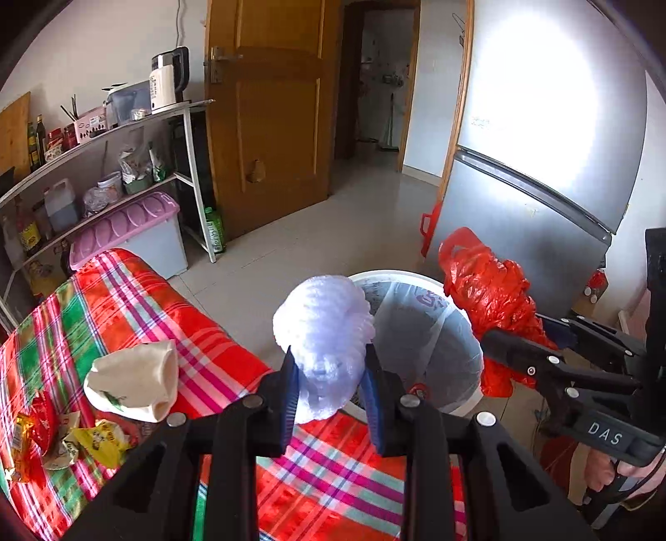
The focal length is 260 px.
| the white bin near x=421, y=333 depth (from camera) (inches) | 16.0 |
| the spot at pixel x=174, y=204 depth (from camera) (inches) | 34.3 |
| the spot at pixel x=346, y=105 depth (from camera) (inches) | 89.7 |
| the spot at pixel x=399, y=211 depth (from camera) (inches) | 64.8 |
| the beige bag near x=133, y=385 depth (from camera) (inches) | 5.7 |
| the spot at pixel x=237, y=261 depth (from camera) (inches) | 44.6 |
